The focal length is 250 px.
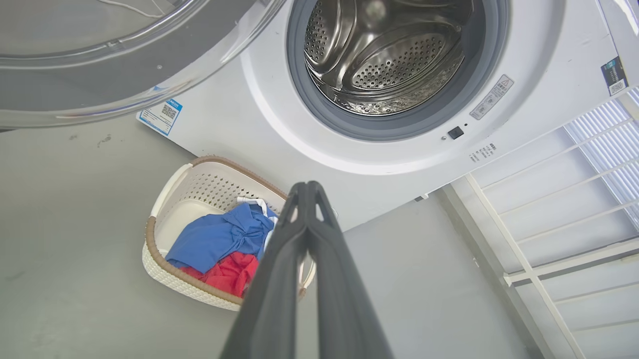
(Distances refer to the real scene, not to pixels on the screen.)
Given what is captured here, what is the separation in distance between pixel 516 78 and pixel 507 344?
159.7 cm

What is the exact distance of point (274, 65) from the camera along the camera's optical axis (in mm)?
437

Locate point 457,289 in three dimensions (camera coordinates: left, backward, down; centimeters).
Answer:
(-71.2, -122.3, 59.2)

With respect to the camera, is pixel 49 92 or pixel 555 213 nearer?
pixel 49 92

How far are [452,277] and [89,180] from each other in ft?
4.873

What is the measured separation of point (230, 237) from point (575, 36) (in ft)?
2.142

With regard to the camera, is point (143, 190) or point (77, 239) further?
point (143, 190)

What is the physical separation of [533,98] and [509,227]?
1783 millimetres

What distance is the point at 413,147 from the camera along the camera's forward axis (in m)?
0.517

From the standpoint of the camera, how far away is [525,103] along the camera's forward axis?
40.1 centimetres

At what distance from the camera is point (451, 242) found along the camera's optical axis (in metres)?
1.482

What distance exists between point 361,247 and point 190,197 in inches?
23.76

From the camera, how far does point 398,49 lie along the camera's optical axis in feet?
2.464

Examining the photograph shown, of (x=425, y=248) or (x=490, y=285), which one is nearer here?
(x=425, y=248)

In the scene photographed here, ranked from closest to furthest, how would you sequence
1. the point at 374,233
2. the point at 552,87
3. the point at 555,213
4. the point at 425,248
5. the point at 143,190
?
the point at 552,87 < the point at 143,190 < the point at 374,233 < the point at 425,248 < the point at 555,213

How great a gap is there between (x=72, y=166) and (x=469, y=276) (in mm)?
1765

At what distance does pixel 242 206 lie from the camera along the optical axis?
0.535 m

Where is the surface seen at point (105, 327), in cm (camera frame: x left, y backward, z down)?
(33.4, -36.9, 24.5)

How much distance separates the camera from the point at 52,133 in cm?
44.6

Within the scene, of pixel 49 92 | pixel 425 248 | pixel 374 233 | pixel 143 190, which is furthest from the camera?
pixel 425 248

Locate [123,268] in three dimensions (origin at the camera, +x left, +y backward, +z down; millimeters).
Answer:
(343, -422, 168)

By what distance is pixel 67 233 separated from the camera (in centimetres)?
39.3

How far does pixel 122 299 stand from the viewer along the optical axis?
1.313 feet
